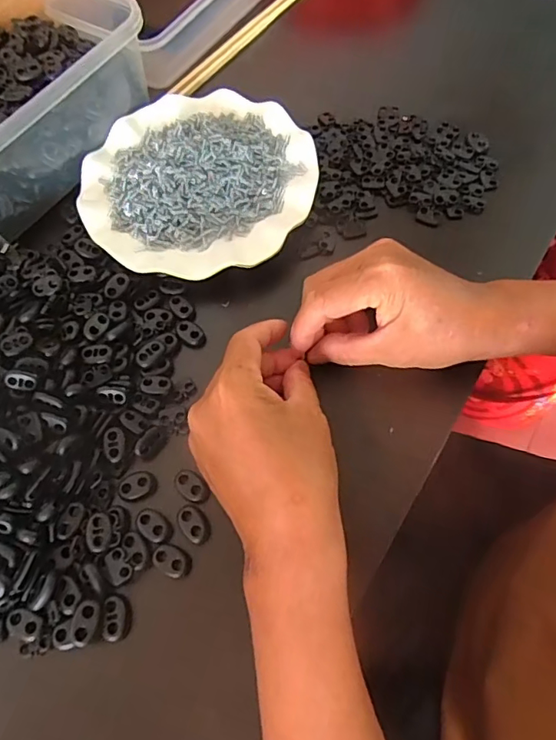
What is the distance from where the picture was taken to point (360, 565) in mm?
306

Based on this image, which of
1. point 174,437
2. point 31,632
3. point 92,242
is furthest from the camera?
point 92,242

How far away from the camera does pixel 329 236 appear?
1.262ft

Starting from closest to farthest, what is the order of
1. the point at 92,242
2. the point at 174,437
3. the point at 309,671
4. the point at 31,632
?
the point at 309,671
the point at 31,632
the point at 174,437
the point at 92,242

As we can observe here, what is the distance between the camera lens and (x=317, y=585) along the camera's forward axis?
9.37 inches

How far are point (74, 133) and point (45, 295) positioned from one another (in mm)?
148

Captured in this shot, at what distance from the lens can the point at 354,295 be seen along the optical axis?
11.29 inches

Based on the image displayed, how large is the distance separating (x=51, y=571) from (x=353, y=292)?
0.745 ft

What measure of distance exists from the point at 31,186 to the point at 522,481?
501mm

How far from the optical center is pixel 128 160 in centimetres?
40.7

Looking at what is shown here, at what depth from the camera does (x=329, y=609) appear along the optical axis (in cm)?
23.7

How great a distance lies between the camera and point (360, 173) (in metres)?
0.405

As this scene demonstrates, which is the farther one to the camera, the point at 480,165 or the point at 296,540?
the point at 480,165

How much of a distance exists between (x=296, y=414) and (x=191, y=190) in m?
0.203

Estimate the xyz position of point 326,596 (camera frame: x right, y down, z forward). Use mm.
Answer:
(21, 99, 239)

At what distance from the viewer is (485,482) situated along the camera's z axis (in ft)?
1.648

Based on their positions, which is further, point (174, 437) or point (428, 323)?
point (174, 437)

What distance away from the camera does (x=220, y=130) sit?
39.8 cm

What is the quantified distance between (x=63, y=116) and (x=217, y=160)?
0.439 ft

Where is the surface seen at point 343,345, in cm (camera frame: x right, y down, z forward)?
(4.0, -1.6, 32.0)

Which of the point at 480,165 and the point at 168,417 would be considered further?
the point at 480,165

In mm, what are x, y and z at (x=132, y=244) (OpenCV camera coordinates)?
(-109, -95, 375)

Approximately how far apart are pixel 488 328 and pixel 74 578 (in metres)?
0.272
